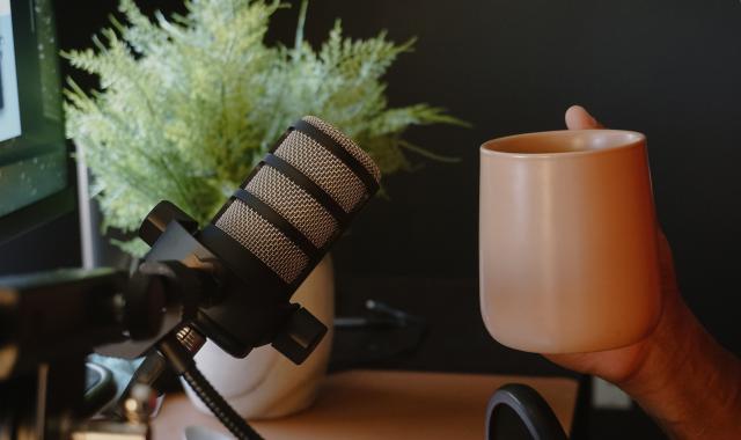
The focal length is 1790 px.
Side to side, the width of the peach colored mug at [567, 241] is about 9.0cm.
In reality, the microphone head is 5.4cm wide.
The true length of the podcast microphone at [261, 246], not its pixel size, is 15.1cm.
Lengthwise, the mug rim comes in at around 8.6cm.
